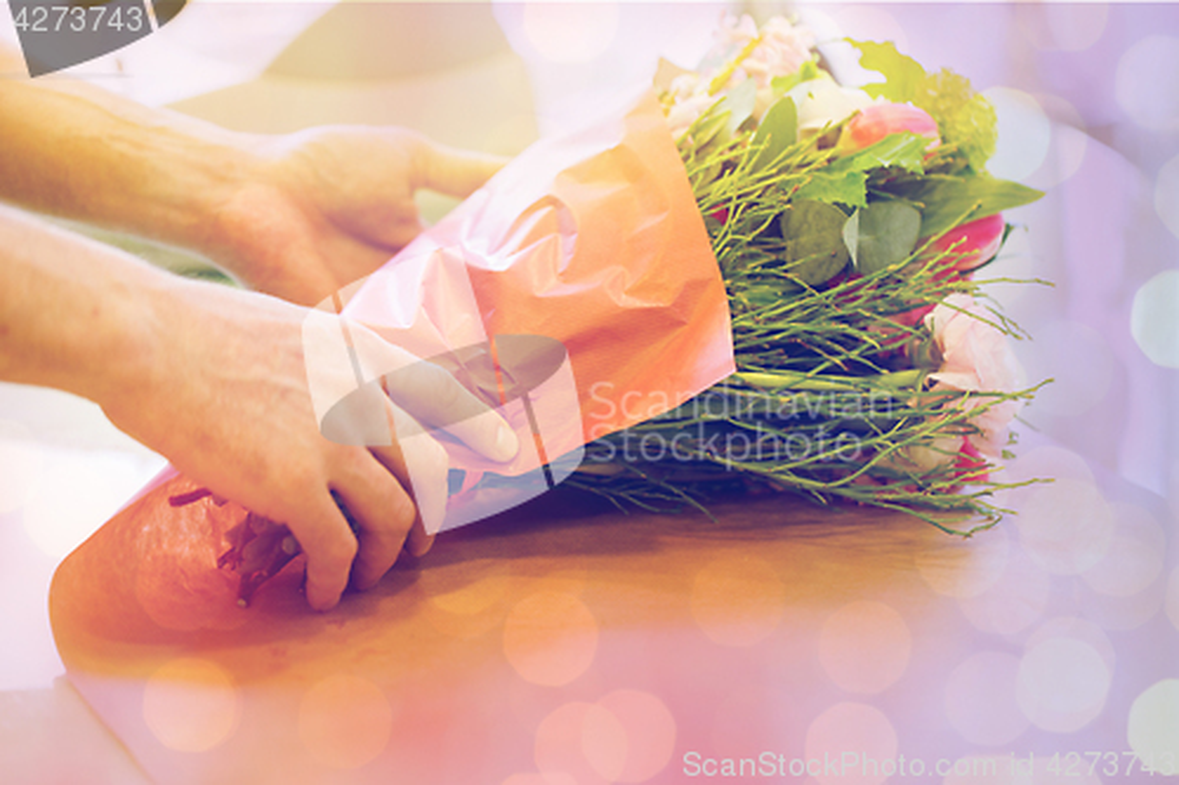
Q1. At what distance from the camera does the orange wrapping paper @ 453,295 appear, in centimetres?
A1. ~29.9 centimeters

